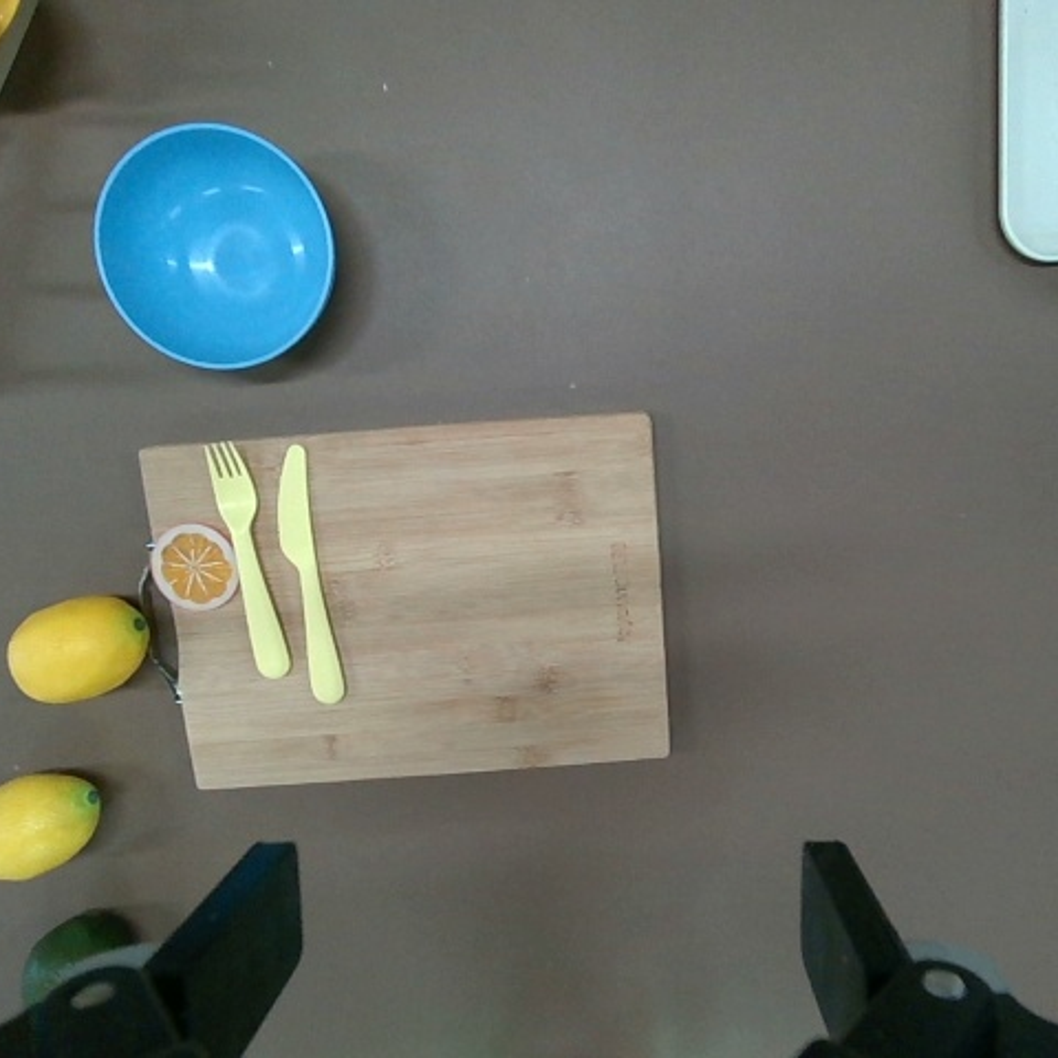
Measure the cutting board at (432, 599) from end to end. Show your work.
Real span: about 32.3 cm
Edge pixels: (174, 617), (660, 585)
Span in pixels = sqrt((660 - 174)^2 + (617 - 585)^2) = 487 px
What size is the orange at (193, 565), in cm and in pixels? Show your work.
Real span: about 5.6 cm
Edge pixels: (193, 525), (193, 609)
Span in pixels = 609 - 525 = 84 px
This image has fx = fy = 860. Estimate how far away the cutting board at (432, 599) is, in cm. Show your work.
Depth = focal length * real span / span in pixels = 860 * 32.3 / 487 = 57.0 cm
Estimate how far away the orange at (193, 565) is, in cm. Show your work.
Depth = focal length * real span / span in pixels = 860 * 5.6 / 84 = 57.3 cm
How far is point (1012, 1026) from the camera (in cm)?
10.1
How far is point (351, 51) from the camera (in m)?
0.516
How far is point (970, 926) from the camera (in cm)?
63.8
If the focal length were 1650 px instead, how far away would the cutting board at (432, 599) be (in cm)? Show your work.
Depth = focal length * real span / span in pixels = 1650 * 32.3 / 487 = 109.4 cm
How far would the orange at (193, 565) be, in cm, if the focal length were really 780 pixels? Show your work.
Depth = focal length * real span / span in pixels = 780 * 5.6 / 84 = 52.0 cm
